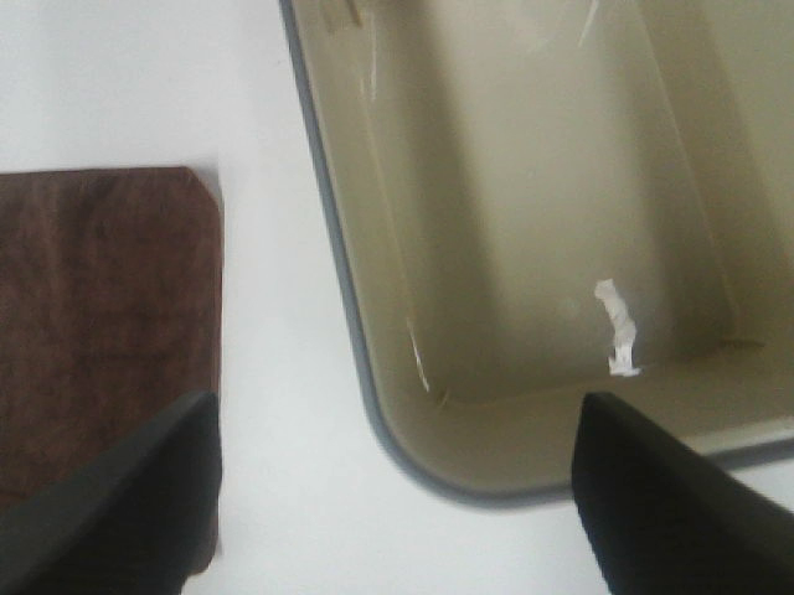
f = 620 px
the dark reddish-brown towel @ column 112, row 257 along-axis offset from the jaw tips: 32.4cm
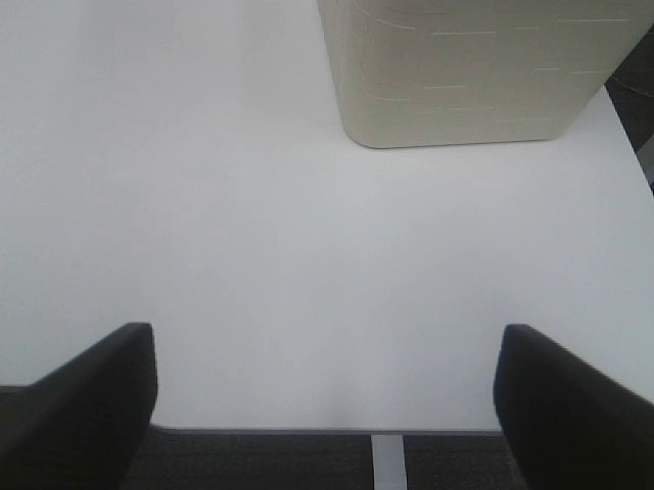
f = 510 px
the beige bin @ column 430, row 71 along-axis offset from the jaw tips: 27.7cm
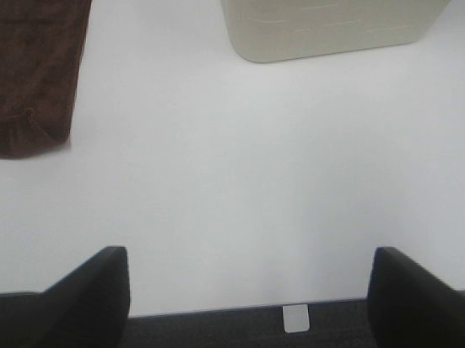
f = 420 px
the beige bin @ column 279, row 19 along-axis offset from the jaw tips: 27.7cm
